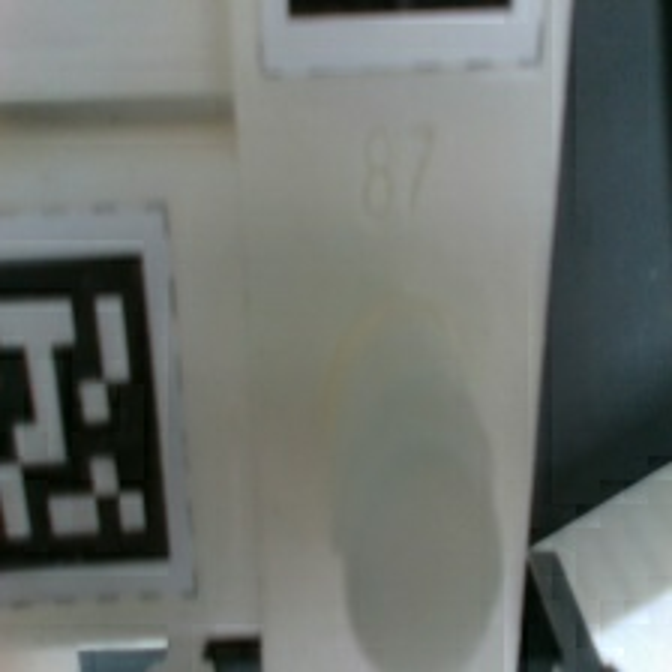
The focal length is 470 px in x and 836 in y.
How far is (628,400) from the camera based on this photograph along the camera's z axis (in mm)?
163

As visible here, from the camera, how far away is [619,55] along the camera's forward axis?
0.14m

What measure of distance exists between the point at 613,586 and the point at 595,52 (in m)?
0.09

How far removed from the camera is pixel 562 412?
0.534 ft

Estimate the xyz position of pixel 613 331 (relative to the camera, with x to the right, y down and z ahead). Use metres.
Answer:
(0.090, 0.000, 0.158)

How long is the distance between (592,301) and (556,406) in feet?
0.07

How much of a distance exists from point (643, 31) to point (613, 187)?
0.086 feet

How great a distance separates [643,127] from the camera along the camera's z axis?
0.475 feet

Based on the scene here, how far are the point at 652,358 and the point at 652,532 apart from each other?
3.3 cm

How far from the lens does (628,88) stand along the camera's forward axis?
0.14m

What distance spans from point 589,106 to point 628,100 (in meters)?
0.01

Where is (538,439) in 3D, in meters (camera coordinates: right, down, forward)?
(0.068, 0.021, 0.164)

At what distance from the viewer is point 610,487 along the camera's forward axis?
170 mm

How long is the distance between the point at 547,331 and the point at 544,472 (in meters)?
0.03

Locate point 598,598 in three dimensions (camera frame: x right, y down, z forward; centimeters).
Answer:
(8.2, 4.8, 15.2)

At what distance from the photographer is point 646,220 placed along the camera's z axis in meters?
0.15

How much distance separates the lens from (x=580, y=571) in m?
0.16

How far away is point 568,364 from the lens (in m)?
0.16
